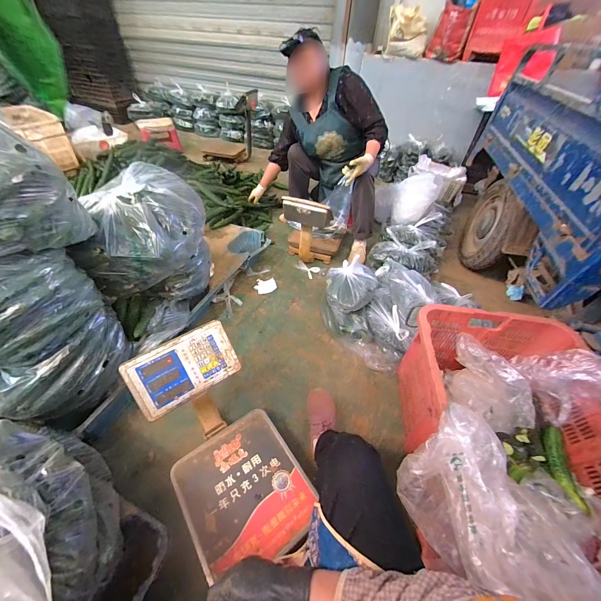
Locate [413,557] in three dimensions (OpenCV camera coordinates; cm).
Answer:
(15.8, 35.9, 37.1)

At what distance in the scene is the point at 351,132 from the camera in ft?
4.21

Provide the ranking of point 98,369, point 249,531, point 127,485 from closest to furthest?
point 249,531, point 98,369, point 127,485

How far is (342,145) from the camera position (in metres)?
1.30

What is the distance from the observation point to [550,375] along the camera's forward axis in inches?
28.51

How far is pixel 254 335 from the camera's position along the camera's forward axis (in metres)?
1.11

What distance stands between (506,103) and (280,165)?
1.24m

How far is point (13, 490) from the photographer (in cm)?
43.3

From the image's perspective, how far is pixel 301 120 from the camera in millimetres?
1327

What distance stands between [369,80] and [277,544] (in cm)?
271.8

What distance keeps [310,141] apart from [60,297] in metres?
1.25

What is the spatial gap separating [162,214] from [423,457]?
0.96 metres

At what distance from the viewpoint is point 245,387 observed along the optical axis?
0.96 meters

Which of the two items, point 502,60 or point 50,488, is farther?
point 502,60

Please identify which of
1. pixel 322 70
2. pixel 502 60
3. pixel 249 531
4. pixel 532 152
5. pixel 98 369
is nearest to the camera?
pixel 249 531

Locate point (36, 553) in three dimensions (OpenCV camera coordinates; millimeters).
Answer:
(-353, 338, 355)

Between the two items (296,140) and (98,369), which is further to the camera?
(296,140)

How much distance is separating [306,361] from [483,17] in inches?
91.49

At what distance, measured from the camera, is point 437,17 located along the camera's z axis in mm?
1709

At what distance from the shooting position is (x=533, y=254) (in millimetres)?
973

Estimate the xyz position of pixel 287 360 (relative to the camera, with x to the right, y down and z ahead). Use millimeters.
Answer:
(-50, 235, 1034)

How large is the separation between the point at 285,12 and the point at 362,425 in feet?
9.31

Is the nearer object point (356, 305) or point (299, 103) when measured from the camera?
point (356, 305)
